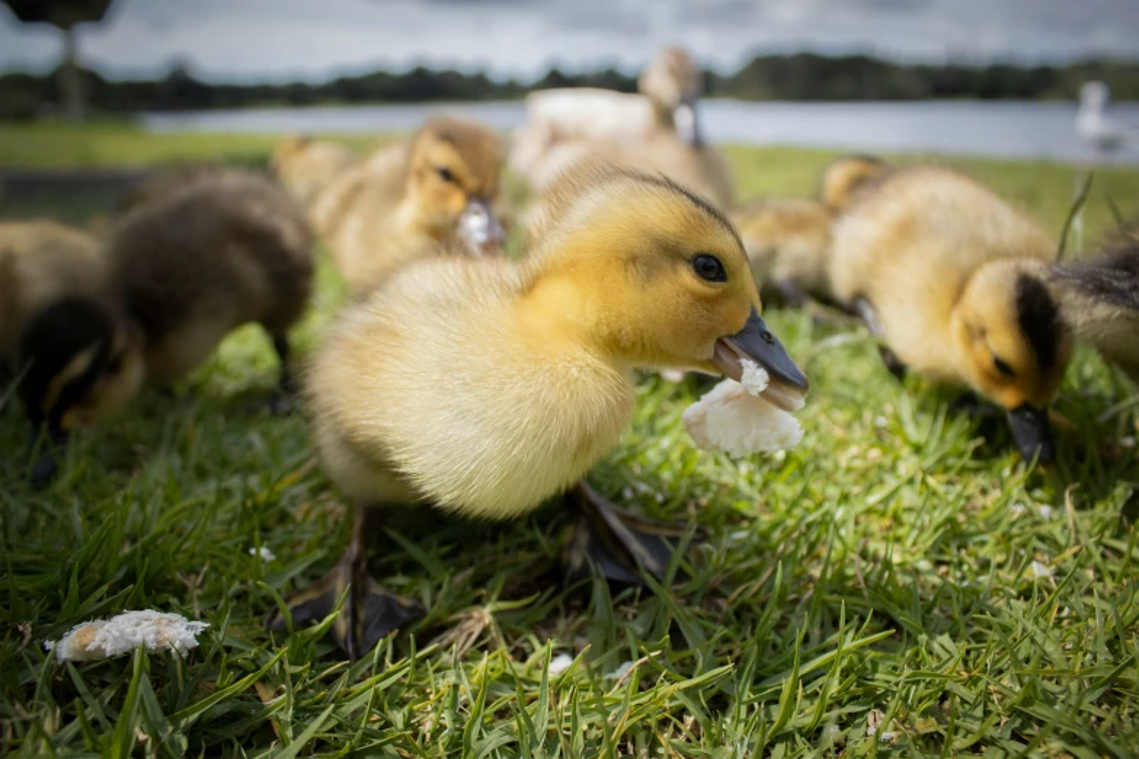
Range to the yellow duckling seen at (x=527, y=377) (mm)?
Approximately 205 millimeters
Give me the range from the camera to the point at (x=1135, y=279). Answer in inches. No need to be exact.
Approximately 9 inches
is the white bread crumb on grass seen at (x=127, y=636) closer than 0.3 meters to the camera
Yes
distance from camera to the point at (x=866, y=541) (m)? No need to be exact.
Approximately 0.26 meters
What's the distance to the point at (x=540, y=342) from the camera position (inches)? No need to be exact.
Approximately 8 inches
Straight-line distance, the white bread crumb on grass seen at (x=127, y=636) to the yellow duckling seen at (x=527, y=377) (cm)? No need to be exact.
Approximately 9 centimeters
